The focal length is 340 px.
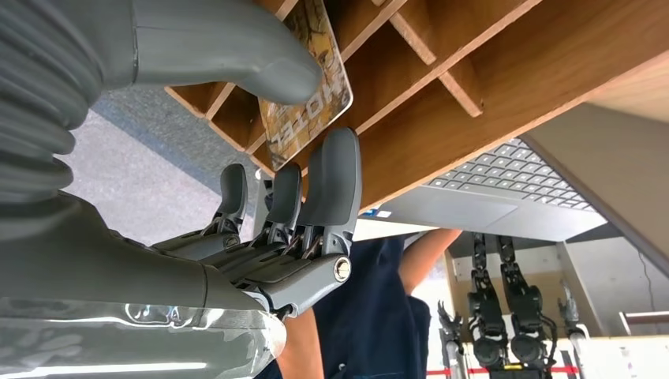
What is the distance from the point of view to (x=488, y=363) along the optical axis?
1.564 m

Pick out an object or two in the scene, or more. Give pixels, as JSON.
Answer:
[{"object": "card", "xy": [312, 103]}, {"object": "rack", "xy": [473, 88]}]
